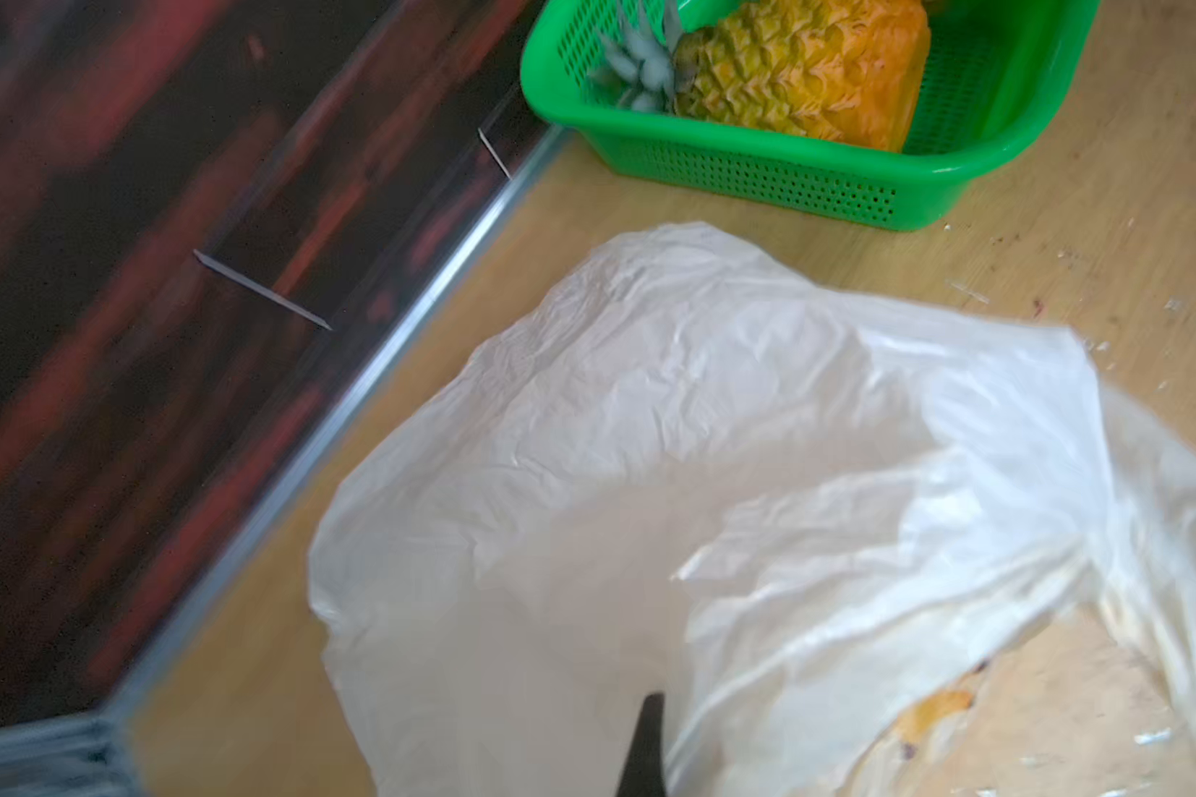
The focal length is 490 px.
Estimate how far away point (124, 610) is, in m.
0.436
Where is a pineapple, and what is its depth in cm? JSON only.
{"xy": [804, 67], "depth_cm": 28.9}
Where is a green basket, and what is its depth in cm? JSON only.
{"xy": [1006, 46], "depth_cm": 35.7}
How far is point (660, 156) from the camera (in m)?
0.373
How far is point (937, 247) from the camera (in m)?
0.349
